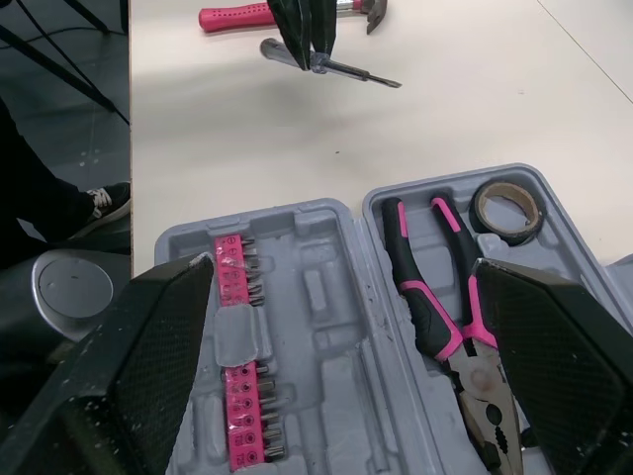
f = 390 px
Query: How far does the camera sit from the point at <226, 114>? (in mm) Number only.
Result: 312
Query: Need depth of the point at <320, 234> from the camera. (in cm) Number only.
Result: 23.9
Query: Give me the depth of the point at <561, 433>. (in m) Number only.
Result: 0.069
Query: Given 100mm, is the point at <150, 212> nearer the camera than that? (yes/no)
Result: no
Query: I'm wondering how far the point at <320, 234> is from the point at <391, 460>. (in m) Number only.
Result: 0.126
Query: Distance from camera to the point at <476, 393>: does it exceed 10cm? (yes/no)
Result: yes
